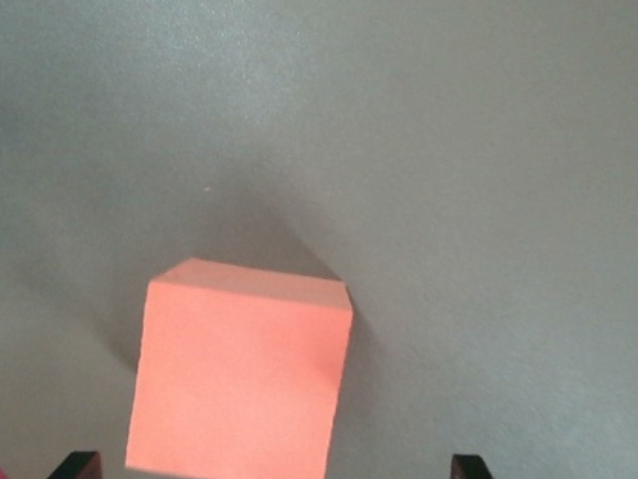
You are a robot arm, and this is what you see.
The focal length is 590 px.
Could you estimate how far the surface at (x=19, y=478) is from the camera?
23.9 cm.
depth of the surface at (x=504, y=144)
23.2 cm.
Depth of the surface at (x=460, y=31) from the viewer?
23.0 cm.
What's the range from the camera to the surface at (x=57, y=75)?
22.9 cm.
